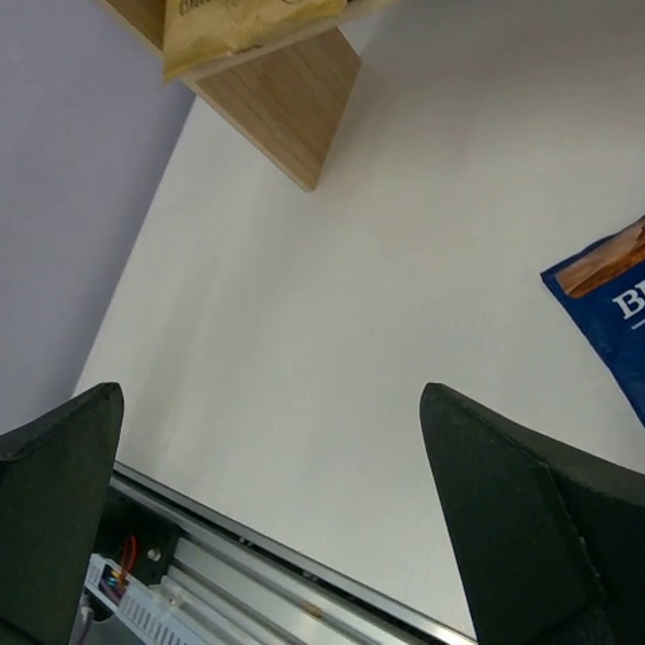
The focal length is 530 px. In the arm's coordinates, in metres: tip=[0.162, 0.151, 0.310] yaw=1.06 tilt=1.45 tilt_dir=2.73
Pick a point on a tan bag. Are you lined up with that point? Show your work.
Tan bag: at (206, 30)
Where the gripper would land if lowered vertically: (570, 533)
Gap right in the image ~ -0.103 m
Gap up in the image ~ 0.361 m
Image right, in the arm's axes = (cos(yaw), sin(yaw)) = (cos(1.06), sin(1.06)) = (0.489, 0.872)
Image up, in the arm's axes = (-sin(yaw), cos(yaw)) = (-0.872, 0.489)
Move = gap right * image right + gap up * image up = -0.103 * (0.489, 0.872) + 0.361 * (-0.872, 0.489) = (-0.365, 0.087) m
Goal = tip + move = (0.162, 0.151) + (-0.365, 0.087) = (-0.203, 0.238) m
Length of the move = sqrt((-0.365)**2 + 0.087**2) = 0.375 m
Lined up (within 0.02 m)? 0.375 >= 0.02, so no
